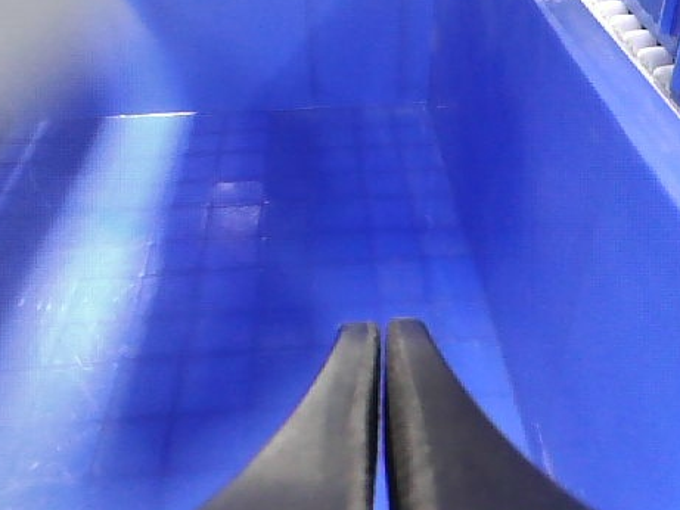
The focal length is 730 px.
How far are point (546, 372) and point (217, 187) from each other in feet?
0.85

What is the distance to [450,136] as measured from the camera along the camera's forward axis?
1.503 feet

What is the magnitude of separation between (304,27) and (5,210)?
22.8cm

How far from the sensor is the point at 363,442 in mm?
83

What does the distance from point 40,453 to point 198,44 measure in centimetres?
30.1

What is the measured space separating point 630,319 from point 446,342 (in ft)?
0.51

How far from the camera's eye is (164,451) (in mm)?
321

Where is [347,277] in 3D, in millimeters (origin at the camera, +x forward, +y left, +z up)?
(400, -4, -12)

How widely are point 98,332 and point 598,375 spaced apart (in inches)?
9.75

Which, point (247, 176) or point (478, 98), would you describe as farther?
point (247, 176)

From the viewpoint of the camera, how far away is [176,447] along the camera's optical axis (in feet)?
1.06

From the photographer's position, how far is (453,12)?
1.414 ft

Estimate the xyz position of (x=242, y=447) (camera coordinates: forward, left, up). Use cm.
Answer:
(31.9, 4.1, -8.1)

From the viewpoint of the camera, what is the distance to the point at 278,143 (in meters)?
0.51

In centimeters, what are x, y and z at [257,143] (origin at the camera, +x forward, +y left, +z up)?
(51.2, 5.8, 7.9)

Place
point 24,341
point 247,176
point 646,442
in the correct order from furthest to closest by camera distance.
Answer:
point 247,176 → point 24,341 → point 646,442

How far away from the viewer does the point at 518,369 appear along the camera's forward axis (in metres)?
0.33

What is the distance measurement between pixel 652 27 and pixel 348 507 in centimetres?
66.4

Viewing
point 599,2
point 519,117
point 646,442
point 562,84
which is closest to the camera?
point 646,442

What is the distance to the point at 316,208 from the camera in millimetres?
450

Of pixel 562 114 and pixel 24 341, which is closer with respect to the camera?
pixel 562 114

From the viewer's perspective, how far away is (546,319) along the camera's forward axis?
28.5 centimetres

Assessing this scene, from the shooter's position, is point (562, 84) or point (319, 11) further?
point (319, 11)
